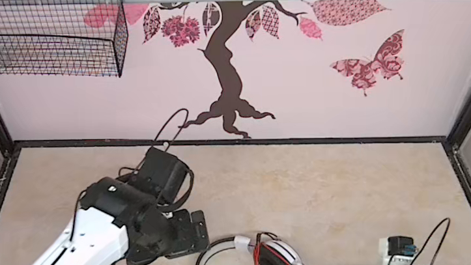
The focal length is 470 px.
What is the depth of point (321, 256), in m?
1.033
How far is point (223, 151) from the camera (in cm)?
119.5
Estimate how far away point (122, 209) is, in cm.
54.9
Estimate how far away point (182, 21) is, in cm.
101.9
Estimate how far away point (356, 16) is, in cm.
102.3
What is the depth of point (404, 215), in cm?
109.2
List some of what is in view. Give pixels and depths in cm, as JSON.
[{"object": "black wire basket", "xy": [2, 39], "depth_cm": 122.7}]
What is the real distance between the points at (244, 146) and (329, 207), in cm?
27.7
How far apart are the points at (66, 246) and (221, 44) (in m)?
0.699
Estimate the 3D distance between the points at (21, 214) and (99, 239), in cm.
65.0
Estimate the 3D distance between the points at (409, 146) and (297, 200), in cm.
35.6
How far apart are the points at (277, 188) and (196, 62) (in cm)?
35.5
